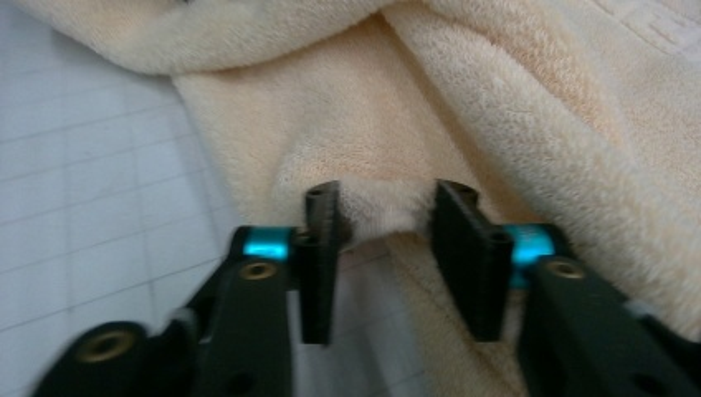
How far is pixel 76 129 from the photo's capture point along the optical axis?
5.85 inches

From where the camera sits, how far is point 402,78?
152 mm

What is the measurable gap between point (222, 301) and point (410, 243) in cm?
6.4

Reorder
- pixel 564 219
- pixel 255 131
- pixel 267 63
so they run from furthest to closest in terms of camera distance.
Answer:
pixel 267 63, pixel 255 131, pixel 564 219

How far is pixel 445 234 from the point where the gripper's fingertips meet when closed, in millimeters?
24

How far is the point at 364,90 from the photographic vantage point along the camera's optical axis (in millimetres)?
150

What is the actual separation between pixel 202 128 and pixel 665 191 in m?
0.195

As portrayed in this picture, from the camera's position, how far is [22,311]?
112mm

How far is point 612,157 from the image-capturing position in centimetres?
8.9

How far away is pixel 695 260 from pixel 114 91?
208 millimetres

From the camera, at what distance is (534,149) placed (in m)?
0.095

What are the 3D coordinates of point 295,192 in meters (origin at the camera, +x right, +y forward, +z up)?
(-0.017, 0.113, 0.002)

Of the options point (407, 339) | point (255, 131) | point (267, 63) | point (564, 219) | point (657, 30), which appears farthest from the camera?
point (657, 30)

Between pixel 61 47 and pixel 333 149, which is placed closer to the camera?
pixel 333 149

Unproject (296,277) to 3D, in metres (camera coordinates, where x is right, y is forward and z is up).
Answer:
(-0.011, 0.077, -0.017)

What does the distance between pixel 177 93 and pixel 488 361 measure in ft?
0.527

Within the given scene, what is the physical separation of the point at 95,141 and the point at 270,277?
0.126 metres

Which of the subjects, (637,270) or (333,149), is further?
(333,149)

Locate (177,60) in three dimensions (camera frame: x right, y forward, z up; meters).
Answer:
(-0.076, 0.157, 0.060)

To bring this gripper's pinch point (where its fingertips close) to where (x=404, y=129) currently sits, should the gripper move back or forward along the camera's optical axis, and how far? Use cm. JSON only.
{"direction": "forward", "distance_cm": 2.4}

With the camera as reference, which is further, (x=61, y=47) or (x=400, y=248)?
(x=61, y=47)

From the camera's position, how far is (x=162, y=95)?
161 mm

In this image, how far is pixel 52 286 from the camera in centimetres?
11.6

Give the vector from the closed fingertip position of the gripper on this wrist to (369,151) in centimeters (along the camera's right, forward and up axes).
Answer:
(-0.2, 1.5, 2.3)

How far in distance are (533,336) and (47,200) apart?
0.161 meters

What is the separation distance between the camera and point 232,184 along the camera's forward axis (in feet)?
0.411

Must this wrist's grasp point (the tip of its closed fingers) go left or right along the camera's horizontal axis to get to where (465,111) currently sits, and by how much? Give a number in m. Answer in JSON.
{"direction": "right", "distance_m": 0.028}
